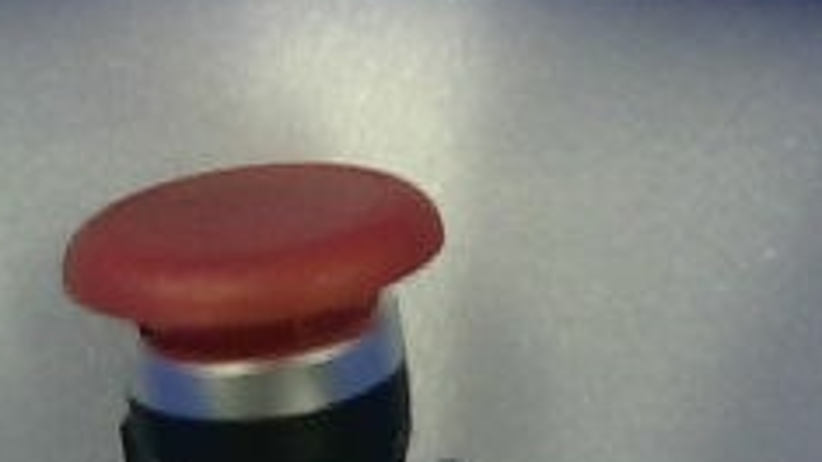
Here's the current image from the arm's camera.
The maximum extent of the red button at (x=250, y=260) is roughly 3.9 centimeters.
